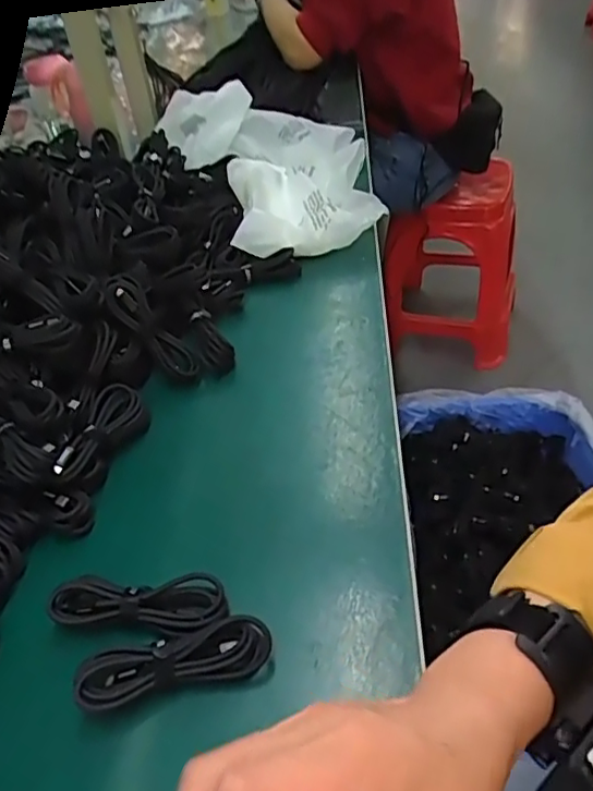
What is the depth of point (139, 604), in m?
0.393
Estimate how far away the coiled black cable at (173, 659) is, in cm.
37.5
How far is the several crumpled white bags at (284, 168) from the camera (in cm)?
79.3
